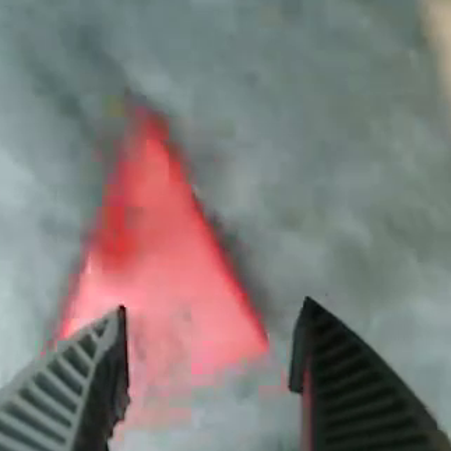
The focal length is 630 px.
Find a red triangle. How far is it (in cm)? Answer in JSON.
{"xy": [157, 274], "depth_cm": 13.5}
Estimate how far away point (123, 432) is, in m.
0.169
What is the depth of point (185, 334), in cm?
14.7
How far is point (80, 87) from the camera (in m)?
0.106
